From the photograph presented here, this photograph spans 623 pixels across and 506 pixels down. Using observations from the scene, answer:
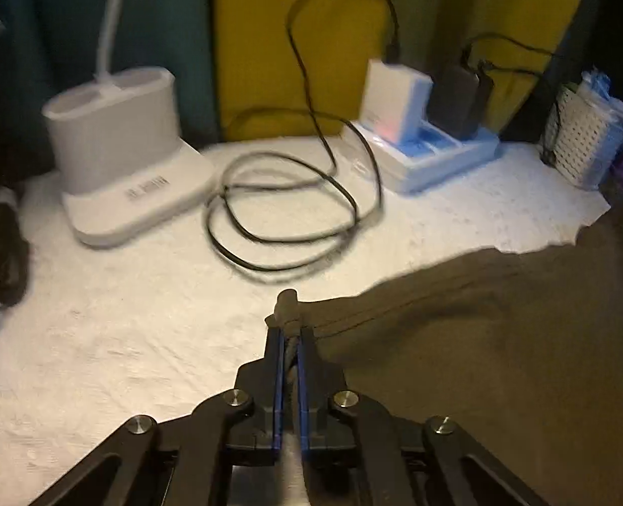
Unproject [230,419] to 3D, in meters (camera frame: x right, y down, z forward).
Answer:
(-0.020, 0.043, 0.069)

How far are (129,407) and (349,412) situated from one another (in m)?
0.09

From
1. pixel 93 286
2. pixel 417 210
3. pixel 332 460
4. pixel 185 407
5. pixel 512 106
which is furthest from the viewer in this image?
pixel 512 106

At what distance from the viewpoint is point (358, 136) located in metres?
0.23

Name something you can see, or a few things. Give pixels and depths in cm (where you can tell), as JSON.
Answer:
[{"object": "white-covered counter", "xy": [130, 329], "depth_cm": 11.8}, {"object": "coiled black cable", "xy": [293, 214]}, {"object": "brown garment", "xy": [518, 354], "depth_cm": 12.5}]

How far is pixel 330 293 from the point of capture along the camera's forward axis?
149mm

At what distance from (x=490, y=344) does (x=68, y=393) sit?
0.631ft

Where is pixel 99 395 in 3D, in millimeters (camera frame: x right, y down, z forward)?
(-84, 58, 93)

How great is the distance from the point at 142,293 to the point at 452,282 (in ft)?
0.51

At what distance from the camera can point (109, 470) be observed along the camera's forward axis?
0.05 m

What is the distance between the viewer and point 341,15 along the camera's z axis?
6.89 inches

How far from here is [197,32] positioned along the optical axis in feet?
0.54

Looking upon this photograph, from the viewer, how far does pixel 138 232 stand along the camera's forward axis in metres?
0.16

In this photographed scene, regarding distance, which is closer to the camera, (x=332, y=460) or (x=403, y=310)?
(x=332, y=460)

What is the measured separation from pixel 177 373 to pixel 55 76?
217 mm

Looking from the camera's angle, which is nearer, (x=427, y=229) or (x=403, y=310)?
(x=403, y=310)

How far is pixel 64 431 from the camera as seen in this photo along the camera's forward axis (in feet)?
0.25

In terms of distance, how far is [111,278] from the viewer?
5.26 inches
